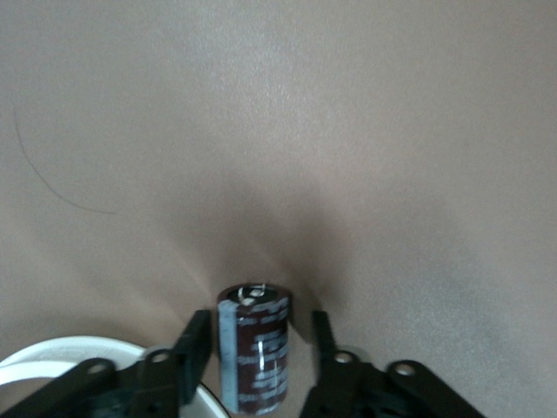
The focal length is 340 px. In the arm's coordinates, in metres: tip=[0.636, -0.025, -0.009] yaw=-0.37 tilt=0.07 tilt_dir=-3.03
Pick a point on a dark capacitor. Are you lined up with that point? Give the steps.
Dark capacitor: at (253, 349)
Where the gripper would land: (260, 340)
Gap right in the picture ≈ 0.001 m
Gap up in the picture ≈ 0.010 m (measured in the arm's xy plane; from this camera angle, the point appears below the landing spot)
Picture right, in the arm's axes = (cos(yaw), sin(yaw)) = (cos(-0.37), sin(-0.37)) = (0.932, -0.362)
Picture up, in the arm's axes = (-sin(yaw), cos(yaw)) = (0.362, 0.932)
Move = gap right × picture right + gap up × picture up = 0.001 × (0.932, -0.362) + 0.010 × (0.362, 0.932) = (0.005, 0.009) m
Goal = tip + move = (0.636, -0.025) + (0.005, 0.009) = (0.641, -0.016) m
Distance to move = √(0.005² + 0.009²) = 0.010 m
Lined up (within 0.02 m)? 0.010 < 0.02, so yes
